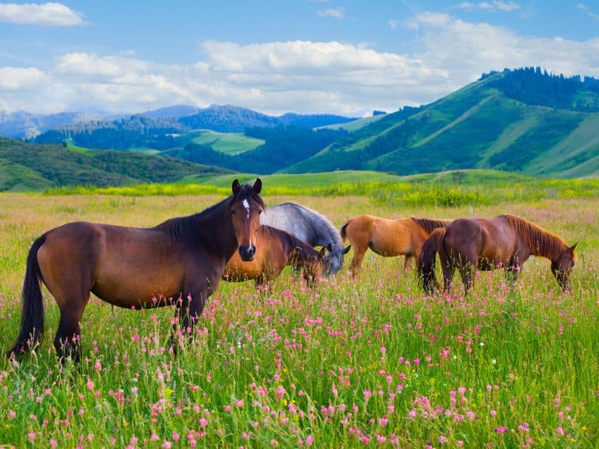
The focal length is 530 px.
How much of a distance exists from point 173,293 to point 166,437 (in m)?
2.29

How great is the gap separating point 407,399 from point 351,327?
4.45 feet

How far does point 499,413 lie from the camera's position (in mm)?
3811

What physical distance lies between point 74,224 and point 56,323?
205cm

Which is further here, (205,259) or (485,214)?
(485,214)

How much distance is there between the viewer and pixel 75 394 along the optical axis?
173 inches

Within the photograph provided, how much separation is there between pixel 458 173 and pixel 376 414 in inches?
3148

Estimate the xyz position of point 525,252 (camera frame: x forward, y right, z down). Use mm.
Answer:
(8953, 3802, 467)

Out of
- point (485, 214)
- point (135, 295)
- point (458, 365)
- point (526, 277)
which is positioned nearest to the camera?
point (458, 365)

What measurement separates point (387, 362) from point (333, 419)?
90 cm

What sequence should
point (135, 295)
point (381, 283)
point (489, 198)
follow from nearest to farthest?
1. point (135, 295)
2. point (381, 283)
3. point (489, 198)

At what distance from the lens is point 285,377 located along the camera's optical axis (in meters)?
4.55

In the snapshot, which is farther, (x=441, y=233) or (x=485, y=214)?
(x=485, y=214)

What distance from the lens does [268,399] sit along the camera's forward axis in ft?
11.9

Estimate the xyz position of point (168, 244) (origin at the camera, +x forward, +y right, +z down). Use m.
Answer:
(5.74, -1.42, 0.21)

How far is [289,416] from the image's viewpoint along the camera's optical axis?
357 centimetres

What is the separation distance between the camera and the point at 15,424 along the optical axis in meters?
3.65

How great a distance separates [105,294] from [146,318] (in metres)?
1.24

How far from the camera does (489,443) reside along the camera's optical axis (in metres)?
3.26

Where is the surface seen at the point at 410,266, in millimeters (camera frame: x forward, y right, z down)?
(11461, 2398, 900)

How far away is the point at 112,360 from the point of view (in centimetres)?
535

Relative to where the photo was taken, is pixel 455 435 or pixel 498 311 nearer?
pixel 455 435

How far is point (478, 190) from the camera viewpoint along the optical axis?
28.5m
